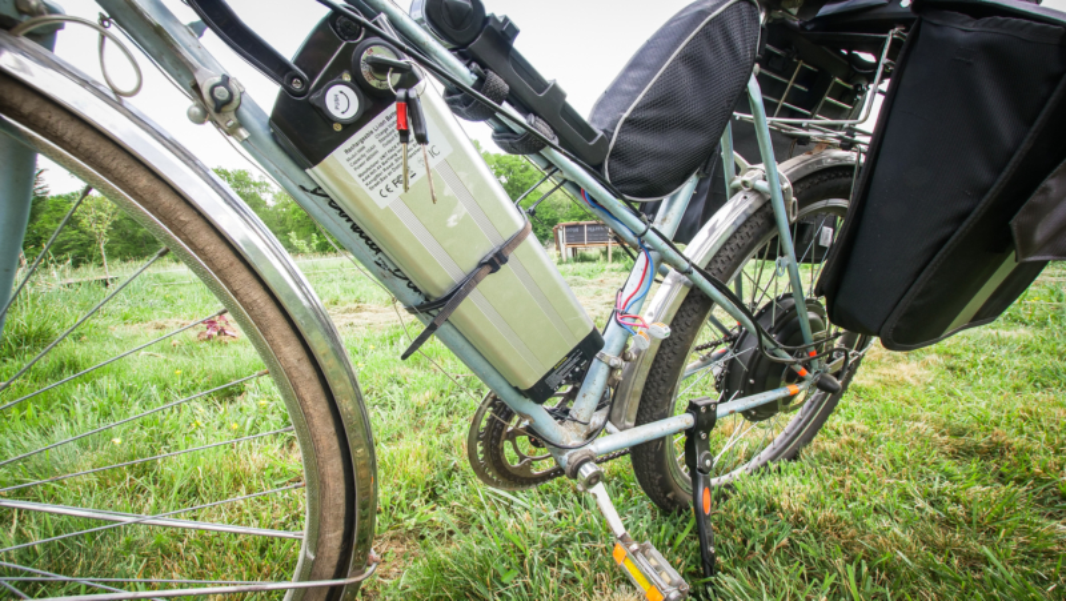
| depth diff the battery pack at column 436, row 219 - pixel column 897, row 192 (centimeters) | -10.4 |
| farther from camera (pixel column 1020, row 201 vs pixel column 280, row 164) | pixel column 1020, row 201 |
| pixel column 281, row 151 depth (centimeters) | 38.5 |
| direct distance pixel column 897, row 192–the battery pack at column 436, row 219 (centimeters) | 46.9 |
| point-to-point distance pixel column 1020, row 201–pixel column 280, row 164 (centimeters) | 66.1 |
